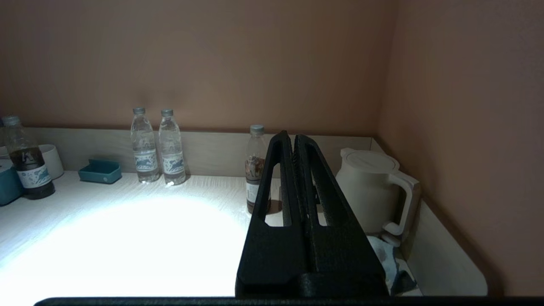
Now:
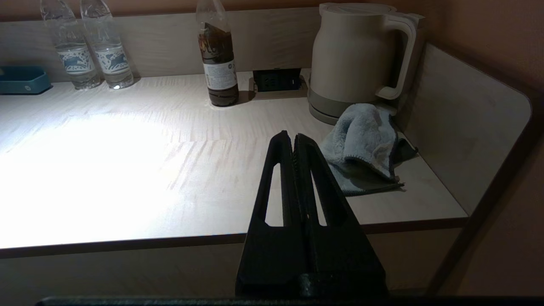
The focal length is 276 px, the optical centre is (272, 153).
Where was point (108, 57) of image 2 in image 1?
[170, 162]
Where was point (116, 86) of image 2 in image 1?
[171, 182]
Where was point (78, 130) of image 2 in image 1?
[141, 225]
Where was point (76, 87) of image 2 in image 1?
[140, 179]
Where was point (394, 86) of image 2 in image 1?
[398, 224]
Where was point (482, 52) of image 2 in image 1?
[459, 222]
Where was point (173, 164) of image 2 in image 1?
[215, 270]
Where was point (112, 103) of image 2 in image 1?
[168, 200]
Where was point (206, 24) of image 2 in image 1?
[254, 157]
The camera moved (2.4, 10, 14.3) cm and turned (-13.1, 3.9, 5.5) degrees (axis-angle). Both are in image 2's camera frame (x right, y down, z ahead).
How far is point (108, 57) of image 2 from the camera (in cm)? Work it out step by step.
In image 1: (170, 162)
Lens distortion: small
Corrected for the turn = (170, 162) rotated by (13.1, -3.9, -5.5) degrees = (145, 109)
Shift in y = 109 - 57 = 52 px
Pixels from centre = 109 - 153 = -44 px
Depth = (focal length × move down - pixels from centre × move ahead) / shift = (276 × 10 - (-44) × 14.3) / 52 = (2760 - (-629.2)) / 52 = 3389.2 / 52 = 65.2 cm
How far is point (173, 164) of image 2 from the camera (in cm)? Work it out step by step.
In image 1: (215, 270)
Lens distortion: small
Corrected for the turn = (215, 270) rotated by (13.1, -3.9, -5.5) degrees = (208, 208)
Shift in y = 208 - 164 = 44 px
Pixels from centre = 208 - 153 = 55 px
Depth = (focal length × move down - pixels from centre × move ahead) / shift = (276 × 10 - 55 × 14.3) / 44 = (2760 - 786.5) / 44 = 1973.5 / 44 = 44.9 cm
